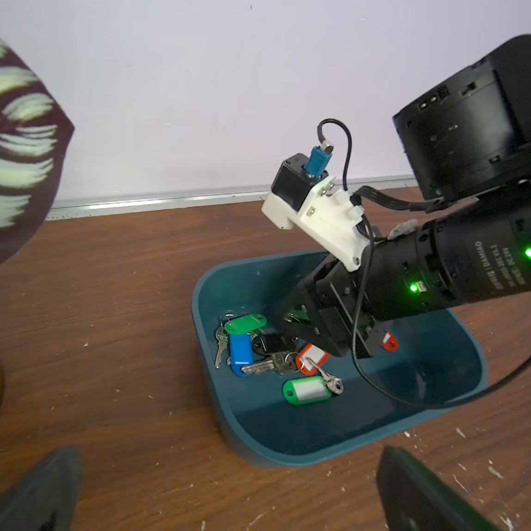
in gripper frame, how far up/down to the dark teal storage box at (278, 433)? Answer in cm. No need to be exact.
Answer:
15 cm down
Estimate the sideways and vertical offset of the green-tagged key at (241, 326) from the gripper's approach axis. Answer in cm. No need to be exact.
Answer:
2 cm right and 10 cm down
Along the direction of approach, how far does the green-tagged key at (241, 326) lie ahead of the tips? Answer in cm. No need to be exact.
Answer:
approx. 20 cm
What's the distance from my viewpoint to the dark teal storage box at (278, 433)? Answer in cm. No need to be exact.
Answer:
approx. 27 cm
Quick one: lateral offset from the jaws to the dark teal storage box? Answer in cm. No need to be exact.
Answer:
5 cm right
